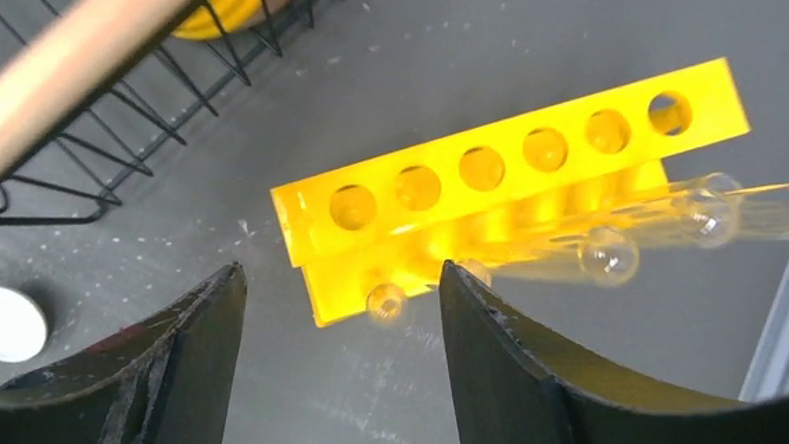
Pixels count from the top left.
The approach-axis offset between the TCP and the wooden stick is 5.9 cm.
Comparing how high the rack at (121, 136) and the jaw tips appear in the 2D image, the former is higher.
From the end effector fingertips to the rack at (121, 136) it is 25.2 cm.
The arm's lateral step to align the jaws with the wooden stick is 6.3 cm to the left.
